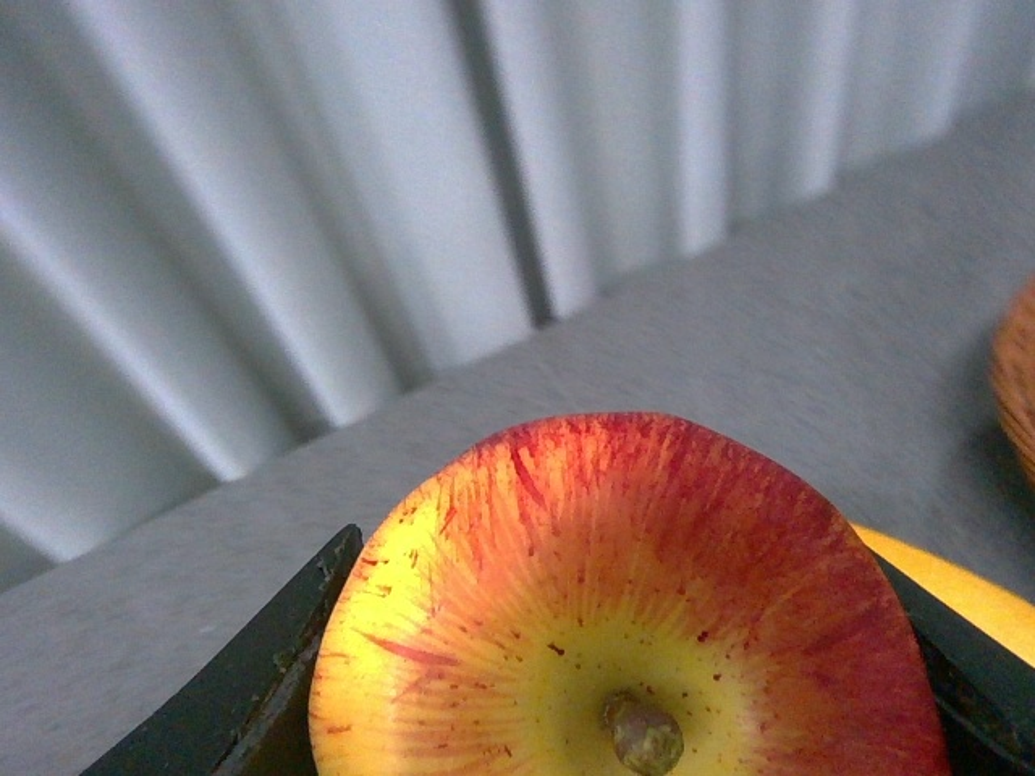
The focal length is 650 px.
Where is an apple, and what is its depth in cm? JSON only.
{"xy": [631, 598], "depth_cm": 6.6}
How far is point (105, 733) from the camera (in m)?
0.306
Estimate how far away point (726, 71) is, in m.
0.431
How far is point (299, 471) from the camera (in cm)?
40.0
